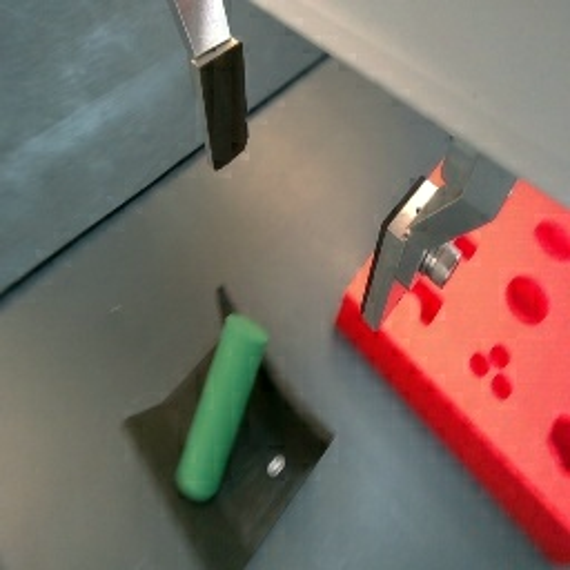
1. Figure out whether the spot at pixel <228, 170> or the spot at pixel <188, 535> is nearer the camera.
The spot at pixel <188, 535>.
2. Say which is more distant from the camera: the spot at pixel <524, 539> or the spot at pixel <437, 139>.
The spot at pixel <437, 139>.
3. Any idea how far the spot at pixel <243, 355> is from the spot at pixel <437, 139>?
36.3 cm.
4. checking depth order, the spot at pixel <243, 355> or the spot at pixel <112, 448> nearer the camera?
The spot at pixel <243, 355>.
5. What depth does the camera see the spot at pixel <366, 370> at?
32.9 cm.
6. How much distance lies between the spot at pixel <112, 448> and the spot at pixel <228, 170>, point to point?
25.3 cm.
